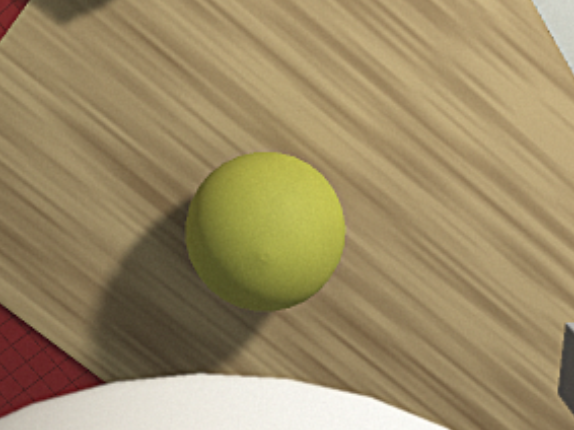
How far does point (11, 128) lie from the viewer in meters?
0.358

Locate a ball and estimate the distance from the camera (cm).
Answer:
[264, 232], 31.3 cm

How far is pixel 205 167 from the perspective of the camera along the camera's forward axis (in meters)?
0.364

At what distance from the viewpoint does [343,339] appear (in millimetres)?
385

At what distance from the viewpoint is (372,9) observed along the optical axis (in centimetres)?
35.0

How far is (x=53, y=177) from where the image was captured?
0.364m

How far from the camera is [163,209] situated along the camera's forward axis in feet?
1.208

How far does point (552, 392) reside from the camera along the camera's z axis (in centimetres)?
39.3

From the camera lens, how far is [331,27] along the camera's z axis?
35.2 centimetres

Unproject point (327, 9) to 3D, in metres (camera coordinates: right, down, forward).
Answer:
(0.014, -0.074, 0.350)
